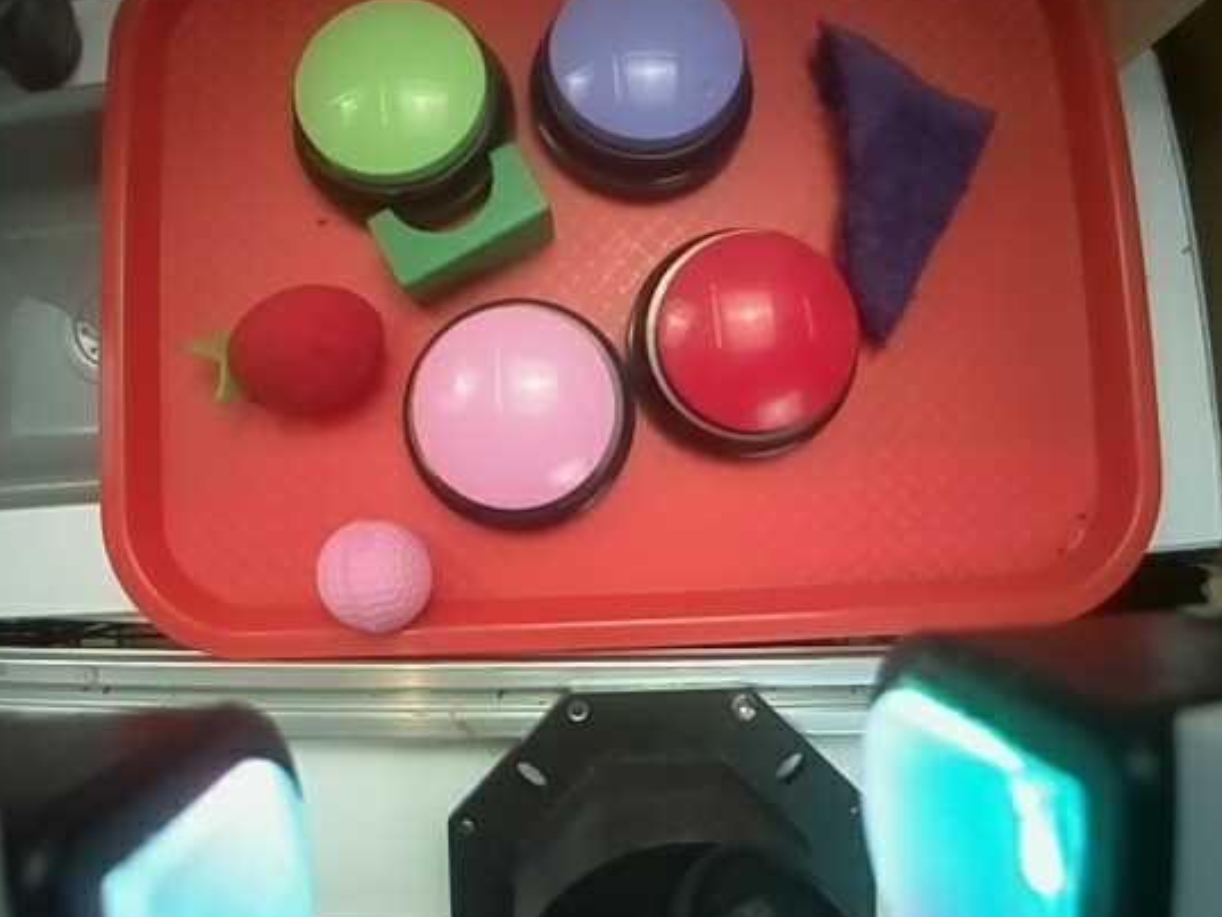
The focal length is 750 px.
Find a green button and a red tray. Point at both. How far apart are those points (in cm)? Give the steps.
Green button: pixel (390, 76), depth ≈ 27.7 cm
Red tray: pixel (977, 488), depth ≈ 30.6 cm
Gap in the image plane ≈ 28.2 cm
Depth gap = 30.6 - 27.7 = 2.9 cm
Straight-line distance = √(gap in the image plane² + depth gap²) = √(28.2² + 2.9²) = 28.3 cm
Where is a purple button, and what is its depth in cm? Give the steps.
Location: (647, 60)
Edges: (549, 58), (742, 58)
Apparent span = 742 - 549 = 193 px
Real span ≈ 7.4 cm
Depth = focal length × real span / apparent span = 750 × 7.4 / 193 = 28.8 cm
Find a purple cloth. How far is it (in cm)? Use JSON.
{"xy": [911, 135], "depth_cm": 29.1}
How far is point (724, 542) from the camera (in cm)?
30.6
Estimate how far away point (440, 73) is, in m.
0.28
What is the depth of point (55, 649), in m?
0.31
